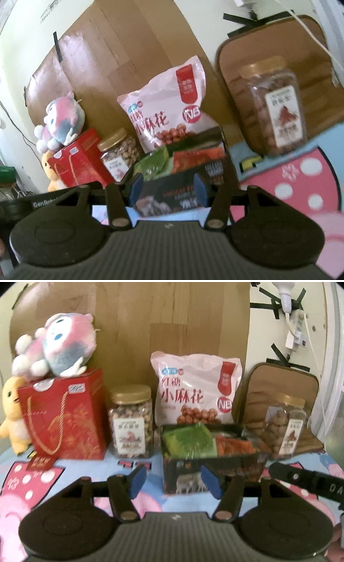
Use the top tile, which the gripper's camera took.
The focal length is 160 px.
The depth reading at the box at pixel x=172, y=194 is 243 mm.
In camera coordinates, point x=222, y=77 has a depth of 354 mm.
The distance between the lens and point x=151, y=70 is 384 mm.
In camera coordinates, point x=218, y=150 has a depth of 255 mm.
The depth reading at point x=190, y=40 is 336 mm.
